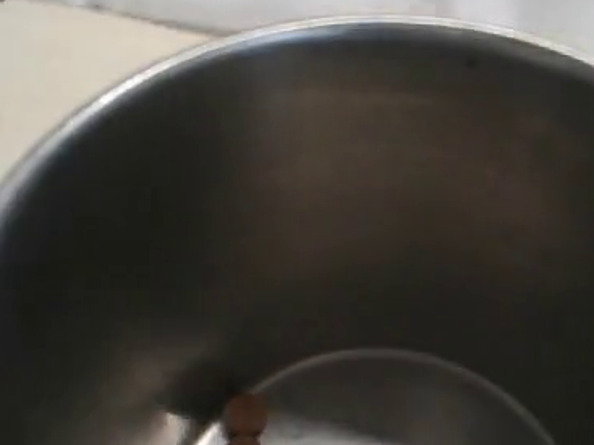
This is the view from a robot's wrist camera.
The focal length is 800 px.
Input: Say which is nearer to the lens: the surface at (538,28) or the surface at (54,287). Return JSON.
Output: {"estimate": "surface at (54,287)"}
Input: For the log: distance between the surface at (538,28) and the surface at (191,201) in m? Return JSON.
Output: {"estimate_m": 0.551}
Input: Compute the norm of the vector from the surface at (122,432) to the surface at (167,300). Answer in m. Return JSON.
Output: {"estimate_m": 0.017}
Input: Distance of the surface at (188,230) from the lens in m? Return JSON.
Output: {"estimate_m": 0.107}
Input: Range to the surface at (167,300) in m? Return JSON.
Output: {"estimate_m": 0.108}
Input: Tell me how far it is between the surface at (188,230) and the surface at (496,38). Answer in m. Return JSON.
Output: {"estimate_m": 0.047}
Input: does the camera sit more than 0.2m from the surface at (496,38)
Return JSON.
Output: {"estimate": false}
